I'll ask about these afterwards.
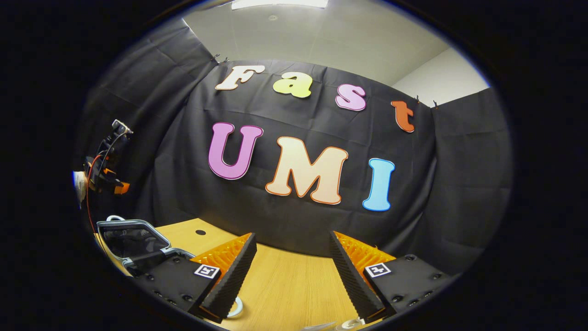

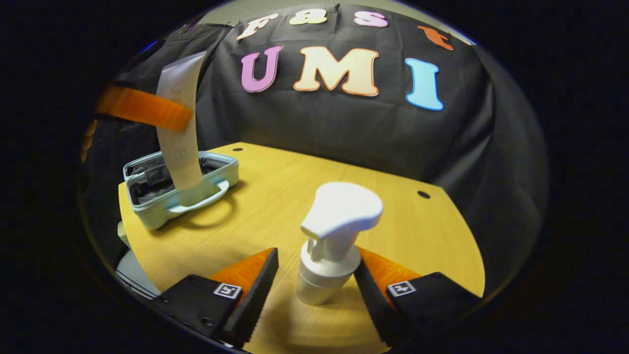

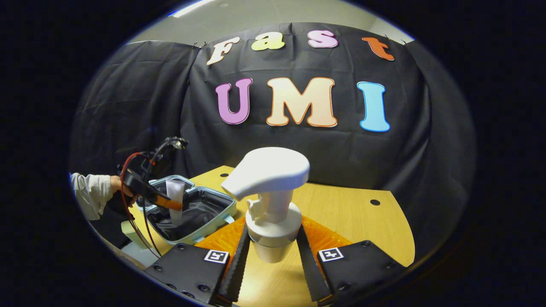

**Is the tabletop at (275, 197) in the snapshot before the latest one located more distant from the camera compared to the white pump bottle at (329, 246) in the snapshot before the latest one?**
Yes

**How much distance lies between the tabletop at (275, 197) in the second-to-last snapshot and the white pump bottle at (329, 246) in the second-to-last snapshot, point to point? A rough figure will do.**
~342 mm

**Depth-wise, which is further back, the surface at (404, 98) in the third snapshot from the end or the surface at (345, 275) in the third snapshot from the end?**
The surface at (404, 98) in the third snapshot from the end

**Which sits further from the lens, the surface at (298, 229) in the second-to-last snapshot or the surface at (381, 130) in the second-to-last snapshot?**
The surface at (381, 130) in the second-to-last snapshot

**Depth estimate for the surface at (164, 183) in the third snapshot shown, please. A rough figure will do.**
~540 mm

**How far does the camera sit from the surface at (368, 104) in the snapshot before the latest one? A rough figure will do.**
~574 mm

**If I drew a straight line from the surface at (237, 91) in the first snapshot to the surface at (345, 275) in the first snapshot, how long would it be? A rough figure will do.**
~1065 mm

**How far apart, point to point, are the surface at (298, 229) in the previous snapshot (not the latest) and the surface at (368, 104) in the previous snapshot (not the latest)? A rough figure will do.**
~608 mm

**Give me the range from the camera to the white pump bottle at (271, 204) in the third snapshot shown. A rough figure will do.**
~87 mm

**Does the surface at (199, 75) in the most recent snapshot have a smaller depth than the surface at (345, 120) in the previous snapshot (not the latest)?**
No

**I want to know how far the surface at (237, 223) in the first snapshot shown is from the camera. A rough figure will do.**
~693 mm

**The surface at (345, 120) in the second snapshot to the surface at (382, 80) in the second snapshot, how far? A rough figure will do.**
~292 mm

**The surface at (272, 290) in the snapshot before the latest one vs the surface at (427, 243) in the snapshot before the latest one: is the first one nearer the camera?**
Yes

